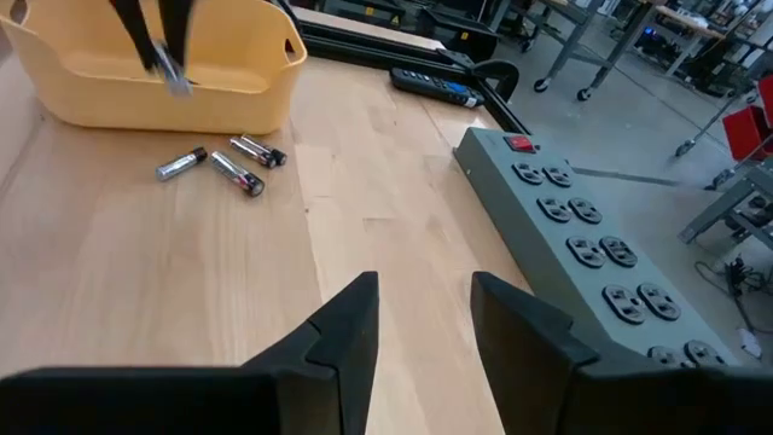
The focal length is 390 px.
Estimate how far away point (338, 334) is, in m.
0.069
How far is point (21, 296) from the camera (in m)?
0.204
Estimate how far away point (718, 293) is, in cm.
191.2
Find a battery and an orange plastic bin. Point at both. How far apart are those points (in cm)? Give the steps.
Battery: at (195, 157), depth ≈ 30.7 cm
Orange plastic bin: at (70, 41), depth ≈ 33.4 cm
Difference across the image ≈ 16.1 cm
Depth difference = 33.4 - 30.7 = 2.7 cm
Straight-line distance = √(difference across the image² + depth difference²) = √(16.1² + 2.7²) = 16.3 cm
